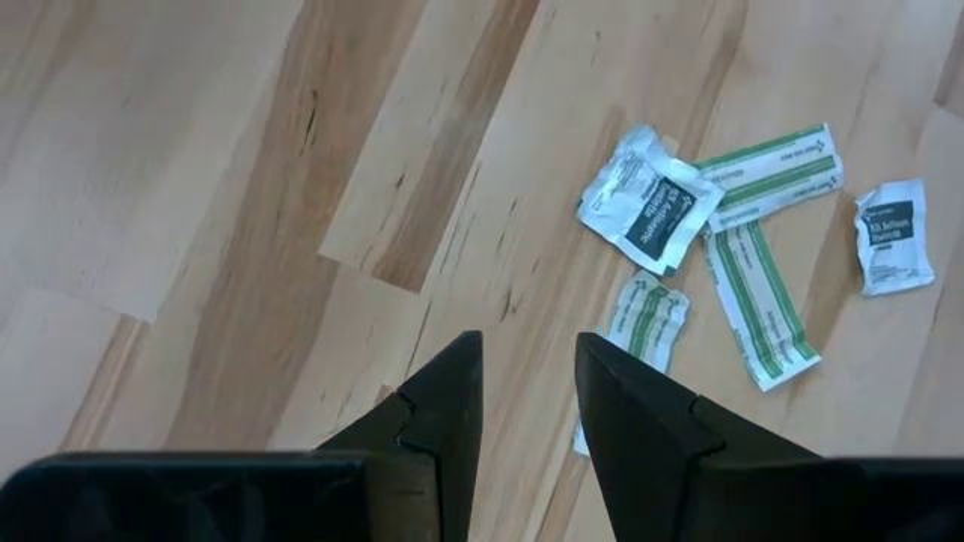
If y increases upward from the bottom of the image, is the y of the green strip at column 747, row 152 minus the y of the pale green-and-white strip packet at column 777, row 353 negative or positive?
Answer:
Positive.
Which half of the picture would contain the green strip, left or right, after a flip that keeps the top and bottom edges where they are?
Answer:
Left.
If the green strip were knocked straight sideways toward the closer of the photo's left and right edges, which edge would it head for, left or right?
Answer:
Right.
